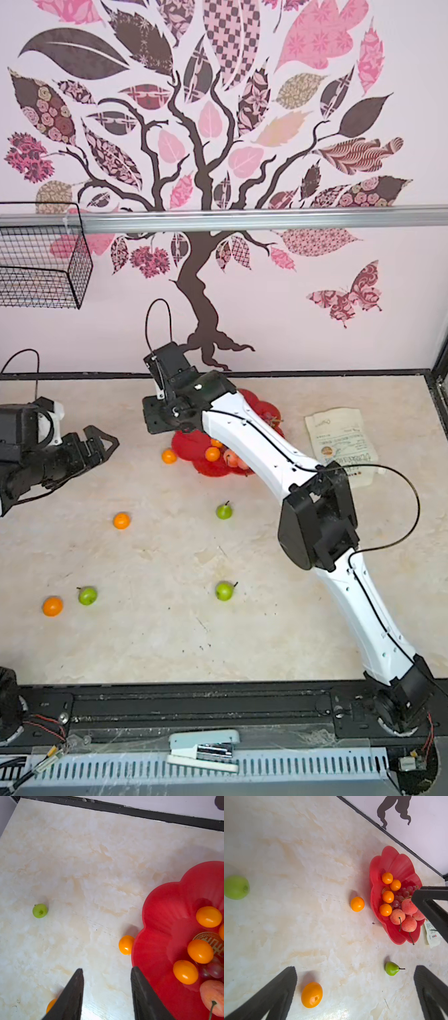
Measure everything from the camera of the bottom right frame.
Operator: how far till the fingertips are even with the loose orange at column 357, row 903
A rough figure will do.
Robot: 7 in
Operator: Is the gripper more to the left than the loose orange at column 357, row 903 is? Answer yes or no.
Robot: yes
